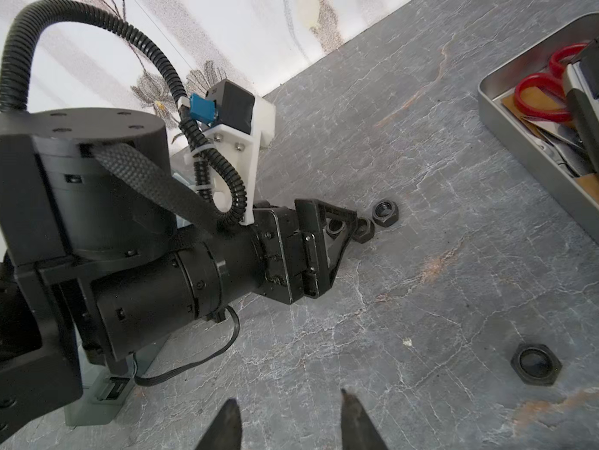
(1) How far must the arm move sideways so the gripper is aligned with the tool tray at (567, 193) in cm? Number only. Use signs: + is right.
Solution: 17.9
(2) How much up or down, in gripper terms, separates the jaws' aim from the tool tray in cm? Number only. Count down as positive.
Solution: -3.3
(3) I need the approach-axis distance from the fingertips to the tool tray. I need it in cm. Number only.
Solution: 11.8
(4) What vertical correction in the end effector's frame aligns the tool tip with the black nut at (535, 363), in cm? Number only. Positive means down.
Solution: 4.7
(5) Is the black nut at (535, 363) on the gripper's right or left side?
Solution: right
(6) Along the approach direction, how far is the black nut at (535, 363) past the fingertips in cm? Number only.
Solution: 6.2
